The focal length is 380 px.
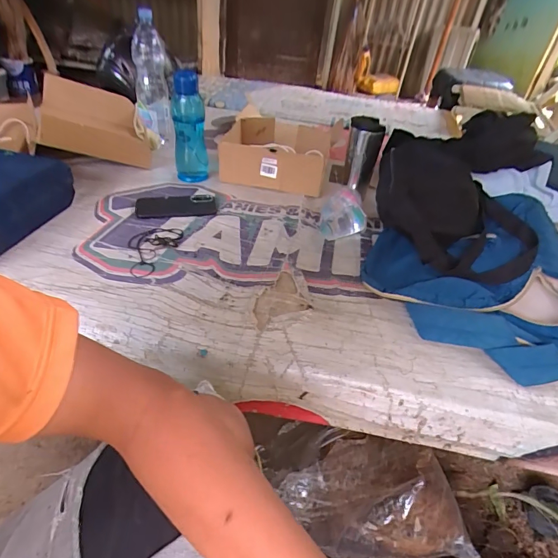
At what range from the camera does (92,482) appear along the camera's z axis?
0.34m

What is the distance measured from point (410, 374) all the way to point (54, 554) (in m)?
0.45

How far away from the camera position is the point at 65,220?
747 mm

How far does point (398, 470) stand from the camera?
2.110ft

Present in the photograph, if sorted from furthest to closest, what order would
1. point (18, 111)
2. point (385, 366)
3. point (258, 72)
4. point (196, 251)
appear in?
point (258, 72)
point (18, 111)
point (196, 251)
point (385, 366)

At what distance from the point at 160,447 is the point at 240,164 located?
0.74m

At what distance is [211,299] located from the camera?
2.104ft

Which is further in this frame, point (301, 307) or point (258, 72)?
point (258, 72)

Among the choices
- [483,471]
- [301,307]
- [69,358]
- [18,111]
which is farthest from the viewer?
[18,111]

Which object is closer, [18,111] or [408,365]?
[408,365]

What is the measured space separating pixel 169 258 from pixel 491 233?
23.94 inches

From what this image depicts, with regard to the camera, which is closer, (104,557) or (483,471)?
(104,557)

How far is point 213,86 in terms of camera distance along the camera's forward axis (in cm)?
150.1

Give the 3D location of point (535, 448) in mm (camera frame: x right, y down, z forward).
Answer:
(349, 231, 524)

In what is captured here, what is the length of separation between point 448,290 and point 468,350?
105mm

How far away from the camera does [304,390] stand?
1.807ft

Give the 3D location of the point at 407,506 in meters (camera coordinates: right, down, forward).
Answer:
(0.213, 0.377, 0.637)

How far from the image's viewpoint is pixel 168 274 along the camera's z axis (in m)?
0.65

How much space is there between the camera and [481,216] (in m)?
0.76

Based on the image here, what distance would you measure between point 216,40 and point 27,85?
1054mm

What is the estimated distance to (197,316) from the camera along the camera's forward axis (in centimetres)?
60.6

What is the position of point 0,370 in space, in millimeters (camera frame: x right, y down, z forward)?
(-152, 50, 210)

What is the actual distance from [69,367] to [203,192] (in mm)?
683
